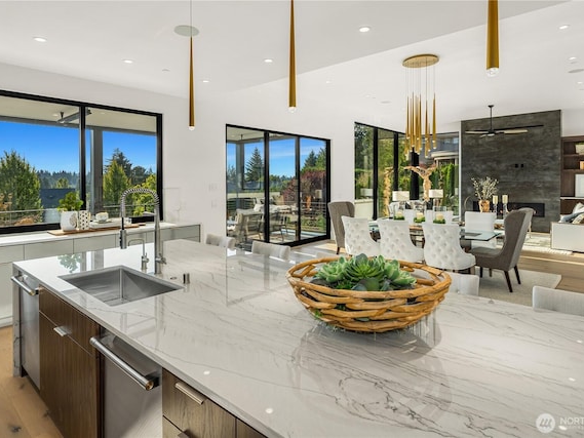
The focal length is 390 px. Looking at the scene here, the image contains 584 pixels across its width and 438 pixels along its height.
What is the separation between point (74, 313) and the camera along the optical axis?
166cm

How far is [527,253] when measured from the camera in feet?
22.3

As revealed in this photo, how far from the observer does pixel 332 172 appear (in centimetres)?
819

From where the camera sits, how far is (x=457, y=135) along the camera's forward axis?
10.8 metres

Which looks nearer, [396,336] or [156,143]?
[396,336]

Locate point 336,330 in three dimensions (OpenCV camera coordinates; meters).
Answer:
(0.14, 0.36, 1.24)

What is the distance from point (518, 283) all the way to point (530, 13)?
3.07 metres

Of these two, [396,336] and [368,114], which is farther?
[368,114]

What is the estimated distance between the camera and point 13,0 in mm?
2733

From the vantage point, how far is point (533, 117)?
9.44 metres

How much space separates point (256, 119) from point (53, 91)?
3.04 meters

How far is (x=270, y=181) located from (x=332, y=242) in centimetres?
197

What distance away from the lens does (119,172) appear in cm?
512

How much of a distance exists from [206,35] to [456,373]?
3.28 meters

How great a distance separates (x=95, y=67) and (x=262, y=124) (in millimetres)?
3032

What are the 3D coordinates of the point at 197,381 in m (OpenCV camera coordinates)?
(-0.24, 0.40, 0.97)

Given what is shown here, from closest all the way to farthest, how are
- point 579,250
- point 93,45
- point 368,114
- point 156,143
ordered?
point 93,45, point 156,143, point 579,250, point 368,114

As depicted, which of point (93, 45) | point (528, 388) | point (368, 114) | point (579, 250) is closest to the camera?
point (528, 388)

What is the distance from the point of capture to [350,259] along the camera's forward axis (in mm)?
1333

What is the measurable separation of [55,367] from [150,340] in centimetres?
109

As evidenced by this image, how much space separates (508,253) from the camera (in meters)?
4.46

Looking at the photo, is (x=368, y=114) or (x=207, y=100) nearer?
(x=207, y=100)

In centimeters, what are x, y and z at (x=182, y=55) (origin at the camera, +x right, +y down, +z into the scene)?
(-108, -161, 385)
